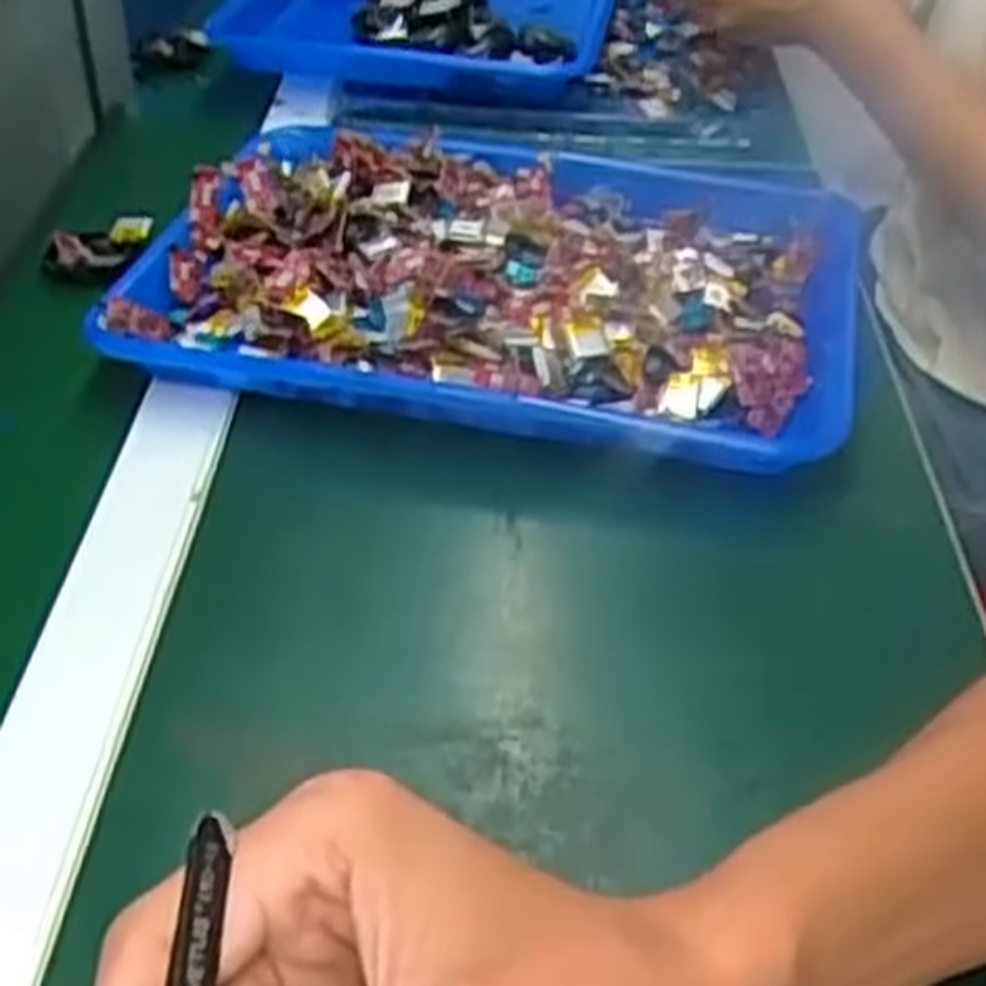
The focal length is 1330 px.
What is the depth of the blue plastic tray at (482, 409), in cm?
66.3
